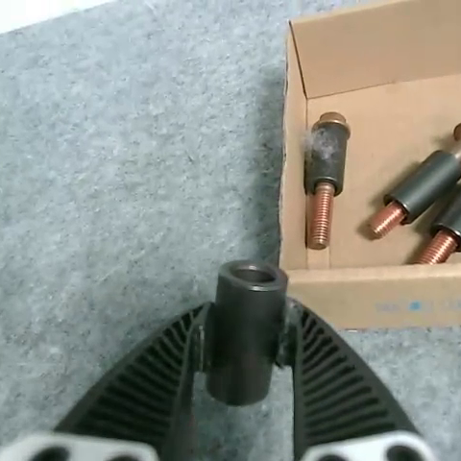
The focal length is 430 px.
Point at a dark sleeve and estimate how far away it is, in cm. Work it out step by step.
Position in the image: (246, 335)
Edge pixels: (238, 404), (250, 261)
Span in the image = sqrt((250 - 238)**2 + (404 - 261)**2) = 144 px
Real span ~ 4.0 cm
Distance from the camera = focal length * real span / span in the image = 430 * 4.0 / 144 = 11.9 cm
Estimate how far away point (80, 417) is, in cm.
8.0
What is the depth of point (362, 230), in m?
0.203
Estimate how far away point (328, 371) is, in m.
0.097
